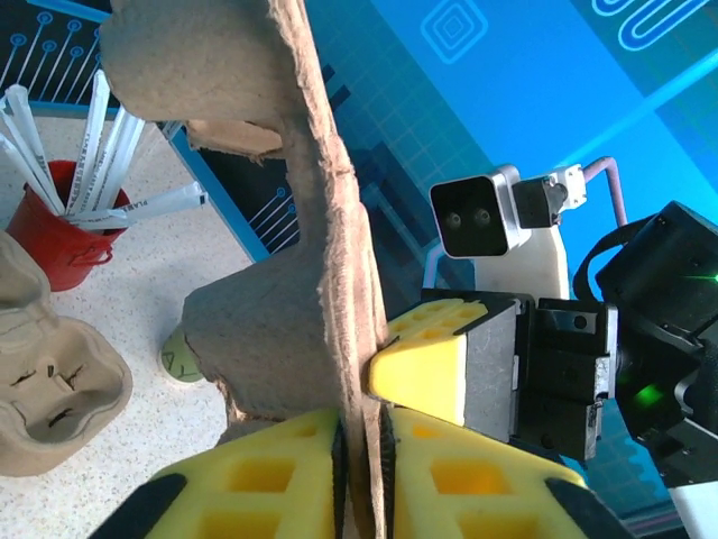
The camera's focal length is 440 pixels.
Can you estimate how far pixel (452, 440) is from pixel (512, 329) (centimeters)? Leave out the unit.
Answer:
12.3
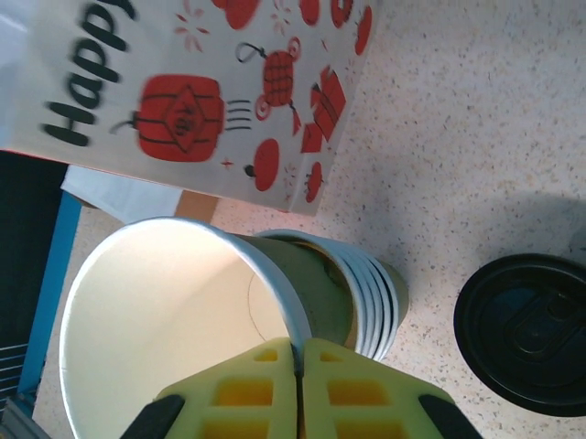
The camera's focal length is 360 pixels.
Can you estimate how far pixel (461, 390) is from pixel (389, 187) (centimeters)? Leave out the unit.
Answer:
17.5
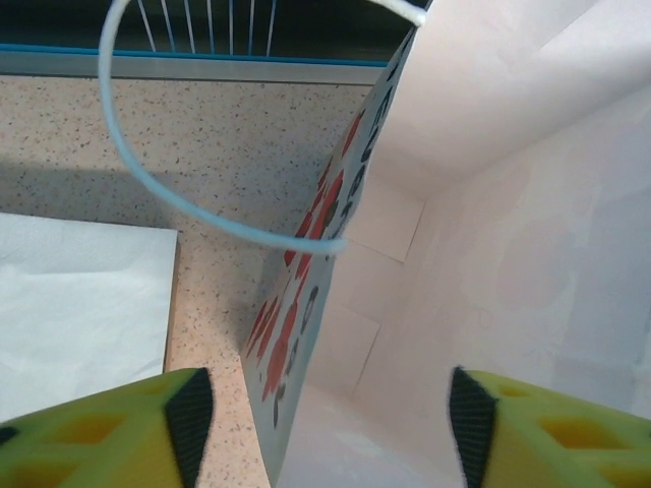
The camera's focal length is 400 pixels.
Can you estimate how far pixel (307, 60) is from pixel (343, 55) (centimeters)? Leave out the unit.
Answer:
4.0
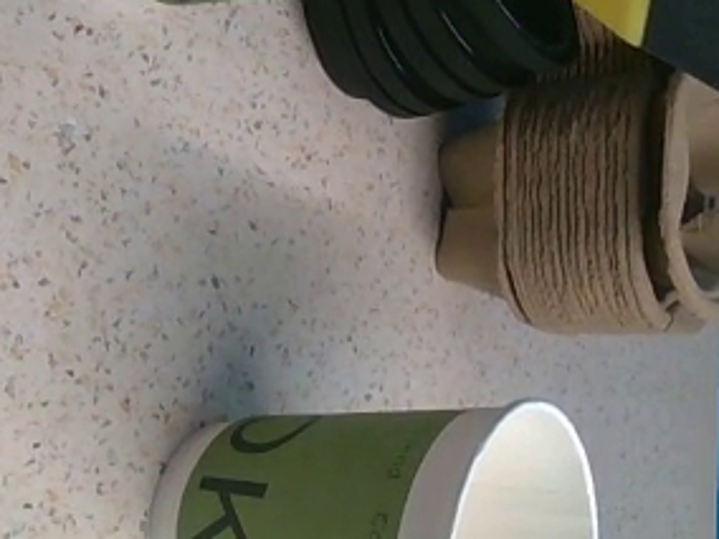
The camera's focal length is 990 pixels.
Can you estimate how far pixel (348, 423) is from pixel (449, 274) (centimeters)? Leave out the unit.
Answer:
16.9
